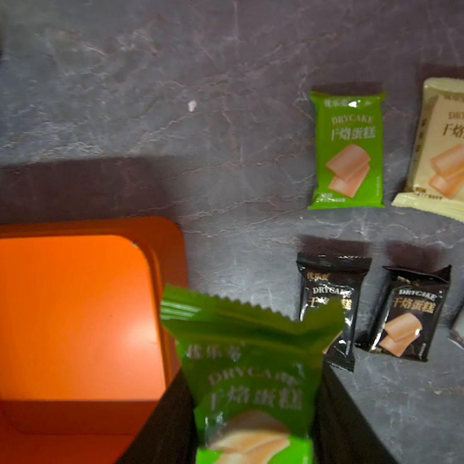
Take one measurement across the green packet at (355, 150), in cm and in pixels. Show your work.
Physical size ≈ 4.4 cm
Endpoints: (316, 150), (382, 150)
Size in the image = 382 − 316 = 66 px
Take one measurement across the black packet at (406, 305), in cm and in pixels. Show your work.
Physical size ≈ 6.2 cm
Endpoints: (392, 354), (417, 270)
Size in the image = √((417 − 392)² + (354 − 270)²) = 88 px
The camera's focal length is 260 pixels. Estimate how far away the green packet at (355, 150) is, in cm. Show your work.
Distance from the camera = focal length × physical size / size in the image = 260 × 4.4 / 66 = 17.3 cm
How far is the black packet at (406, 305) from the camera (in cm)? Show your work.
Distance from the camera = focal length × physical size / size in the image = 260 × 6.2 / 88 = 18.3 cm
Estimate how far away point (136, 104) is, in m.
0.19
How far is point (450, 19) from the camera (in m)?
0.17
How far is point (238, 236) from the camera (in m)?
0.20
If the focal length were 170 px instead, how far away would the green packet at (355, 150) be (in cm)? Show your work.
Distance from the camera = focal length × physical size / size in the image = 170 × 4.4 / 66 = 11.3 cm
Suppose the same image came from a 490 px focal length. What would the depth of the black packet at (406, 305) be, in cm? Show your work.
Distance from the camera = focal length × physical size / size in the image = 490 × 6.2 / 88 = 34.5 cm
